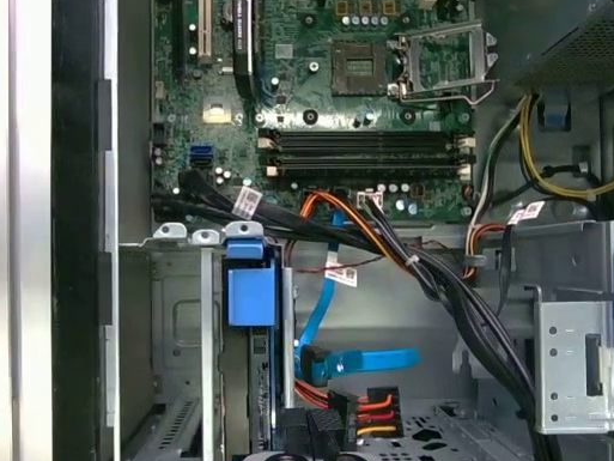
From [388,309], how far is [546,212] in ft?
0.462

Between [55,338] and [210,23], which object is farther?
[210,23]

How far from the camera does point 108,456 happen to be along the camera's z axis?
0.200 m

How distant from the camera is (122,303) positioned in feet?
0.943

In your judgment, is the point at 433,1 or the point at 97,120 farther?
the point at 433,1

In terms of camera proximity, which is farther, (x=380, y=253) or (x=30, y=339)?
(x=30, y=339)

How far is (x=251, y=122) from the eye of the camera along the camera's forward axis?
0.367m

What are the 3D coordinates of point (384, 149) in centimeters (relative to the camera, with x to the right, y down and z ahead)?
(5.8, -6.1, 36.3)

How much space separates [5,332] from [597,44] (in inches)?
18.10

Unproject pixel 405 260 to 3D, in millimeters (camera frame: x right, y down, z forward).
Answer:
(63, 20, 312)

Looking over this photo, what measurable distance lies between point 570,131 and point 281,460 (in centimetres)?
38.0

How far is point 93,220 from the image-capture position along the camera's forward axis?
7.86 inches

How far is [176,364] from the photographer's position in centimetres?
36.5

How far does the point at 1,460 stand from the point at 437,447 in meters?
0.337

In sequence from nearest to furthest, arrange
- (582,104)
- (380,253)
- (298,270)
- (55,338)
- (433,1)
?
1. (55,338)
2. (380,253)
3. (298,270)
4. (433,1)
5. (582,104)

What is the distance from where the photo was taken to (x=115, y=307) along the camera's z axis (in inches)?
8.07

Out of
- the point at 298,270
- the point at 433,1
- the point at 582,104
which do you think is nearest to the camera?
the point at 298,270

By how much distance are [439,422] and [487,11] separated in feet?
1.018

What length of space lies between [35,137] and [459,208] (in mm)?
342

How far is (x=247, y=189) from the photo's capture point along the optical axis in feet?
0.947

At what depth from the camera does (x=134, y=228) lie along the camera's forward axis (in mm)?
301

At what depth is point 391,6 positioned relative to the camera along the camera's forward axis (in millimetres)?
376

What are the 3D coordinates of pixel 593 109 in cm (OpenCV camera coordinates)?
(23.0, -9.7, 39.8)
